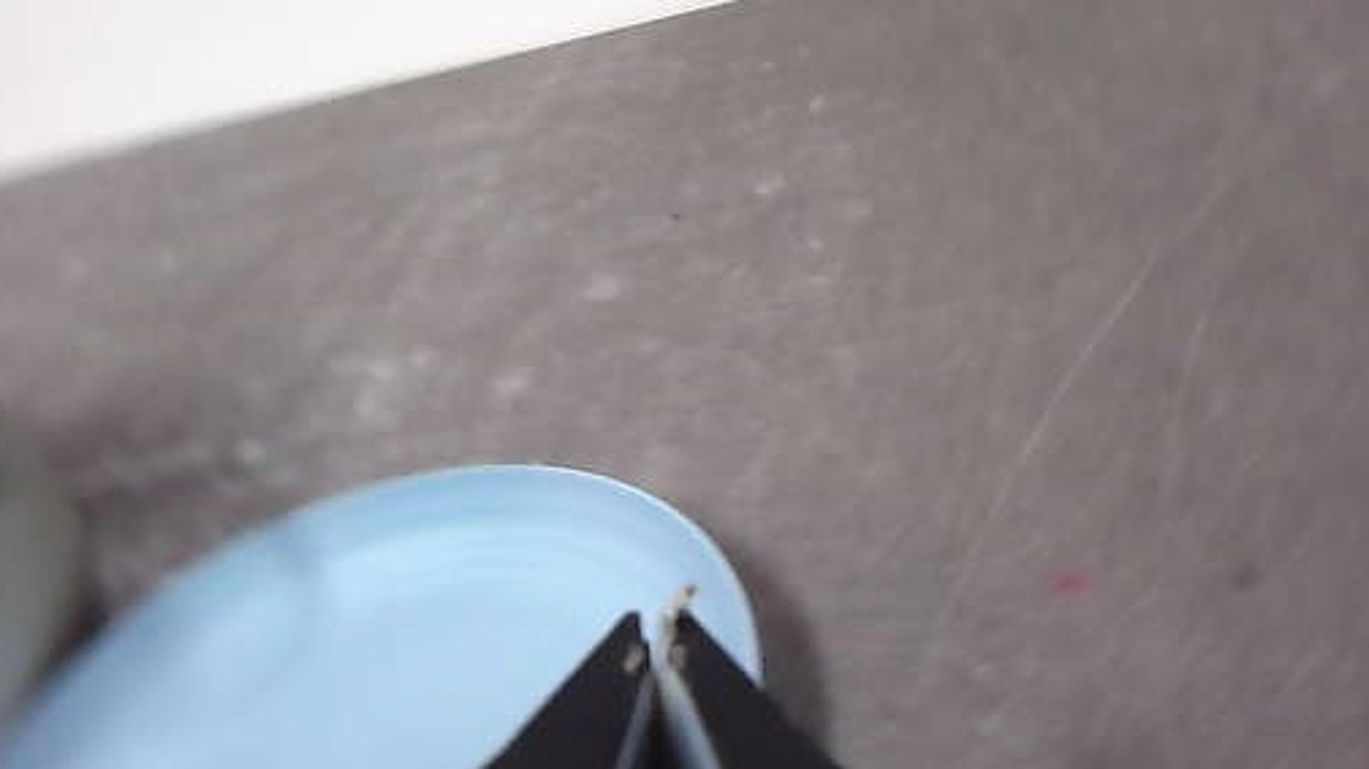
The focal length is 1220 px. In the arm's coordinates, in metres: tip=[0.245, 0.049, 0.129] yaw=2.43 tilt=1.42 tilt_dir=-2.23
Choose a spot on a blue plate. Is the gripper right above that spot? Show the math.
Blue plate: pixel (311, 710)
Going straight down, the gripper lands: below the picture
Gap right in the picture ~ -0.129 m
Gap up in the picture ~ 0.139 m
Picture right, in the arm's axes = (cos(yaw), sin(yaw)) = (cos(2.43), sin(2.43)) = (-0.757, 0.653)
Picture up, in the arm's axes = (-sin(yaw), cos(yaw)) = (-0.653, -0.757)
Move = gap right * picture right + gap up * picture up = -0.129 * (-0.757, 0.653) + 0.139 * (-0.653, -0.757) = (0.007, -0.189) m
Target = tip + move = (0.245, 0.049) + (0.007, -0.189) = (0.252, -0.140) m
Length of the move = sqrt(0.007**2 + (-0.189)**2) = 0.189 m
Lined up (within 0.02 m)? 0.189 >= 0.02, so no
